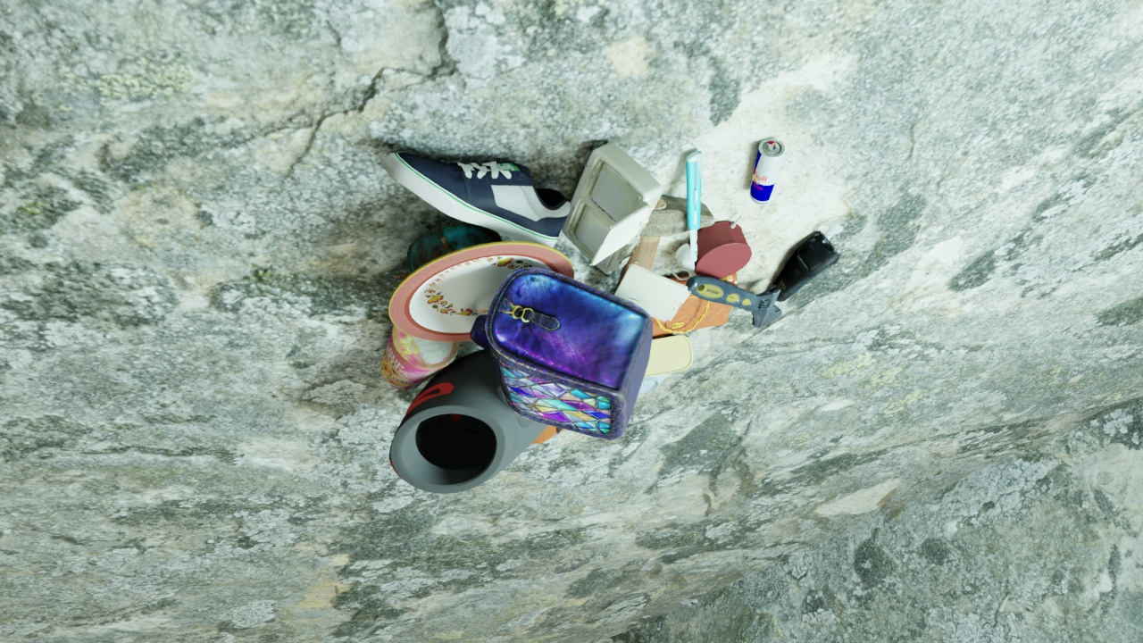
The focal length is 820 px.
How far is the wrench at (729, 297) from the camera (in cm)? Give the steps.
Edges: (692, 293), (781, 310)
Physical size parallel to the image plane ≈ 13.7 cm
Size in the image = √((781 − 692)² + (310 − 293)²) = 91 px
Depth = focal length × physical size / size in the image = 820 × 13.7 / 91 = 123.5 cm
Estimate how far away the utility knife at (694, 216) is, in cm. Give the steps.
Edges: (693, 150), (693, 269)
Physical size parallel to the image plane ≈ 15.2 cm
Size in the image = 269 − 150 = 119 px
Depth = focal length × physical size / size in the image = 820 × 15.2 / 119 = 104.7 cm
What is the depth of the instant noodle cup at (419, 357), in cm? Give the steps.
Edges: (388, 339), (455, 356)
Physical size parallel to the image plane ≈ 9.9 cm
Size in the image = √((455 − 388)² + (356 − 339)²) = 69 px
Depth = focal length × physical size / size in the image = 820 × 9.9 / 69 = 117.7 cm
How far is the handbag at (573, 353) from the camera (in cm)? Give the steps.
Edges: (475, 320), (642, 381)
Physical size parallel to the image plane ≈ 22.1 cm
Size in the image = √((642 − 475)² + (381 − 320)²) = 178 px
Depth = focal length × physical size / size in the image = 820 × 22.1 / 178 = 101.8 cm
